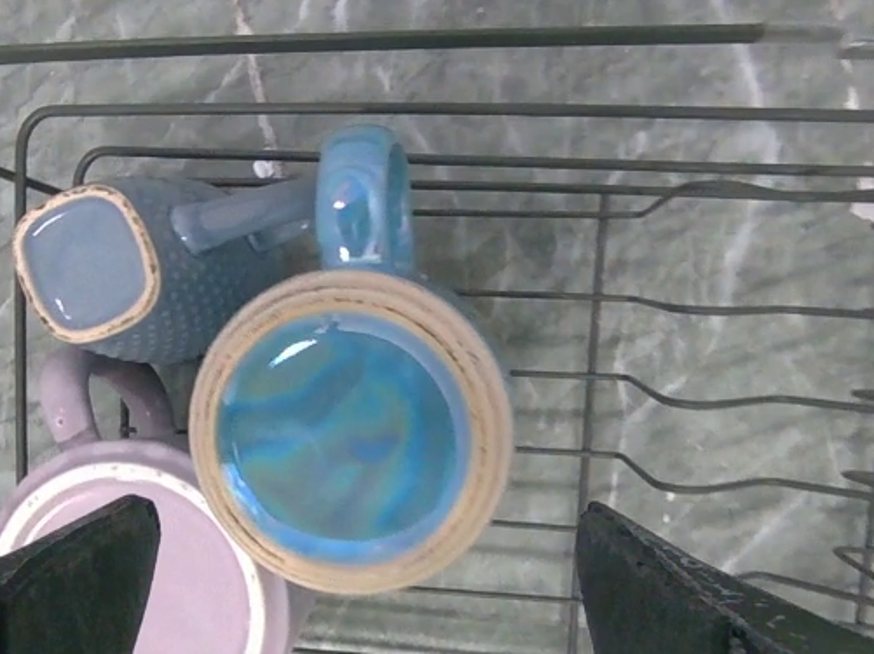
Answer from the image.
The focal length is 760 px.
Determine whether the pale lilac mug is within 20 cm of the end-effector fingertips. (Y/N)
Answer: Y
